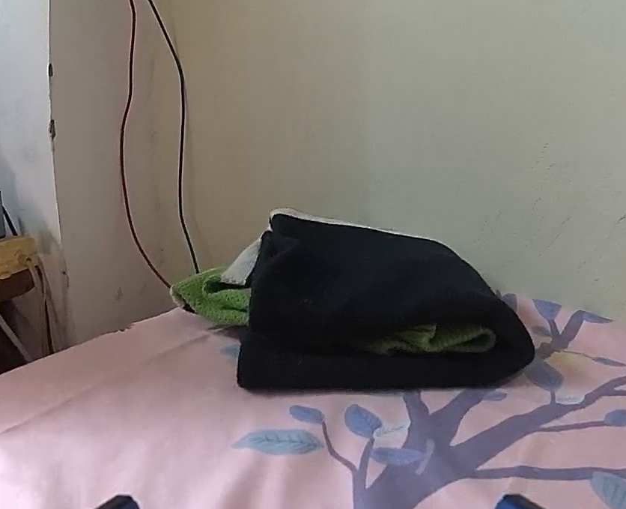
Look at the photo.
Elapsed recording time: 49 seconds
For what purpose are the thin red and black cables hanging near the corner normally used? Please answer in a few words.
Carrying electricity or signals
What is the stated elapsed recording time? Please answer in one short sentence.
The elapsed recording time is 49 seconds.
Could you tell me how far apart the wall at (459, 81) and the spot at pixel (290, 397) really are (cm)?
31.4
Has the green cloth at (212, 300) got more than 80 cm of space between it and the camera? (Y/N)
N
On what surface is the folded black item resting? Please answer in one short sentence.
It is resting on a pink sheet printed with a tree and leaves.
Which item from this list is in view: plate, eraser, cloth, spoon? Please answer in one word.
Cloth
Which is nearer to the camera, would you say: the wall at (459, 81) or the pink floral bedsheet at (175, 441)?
pink floral bedsheet
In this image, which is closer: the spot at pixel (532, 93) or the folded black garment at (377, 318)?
folded black garment at (377, 318)
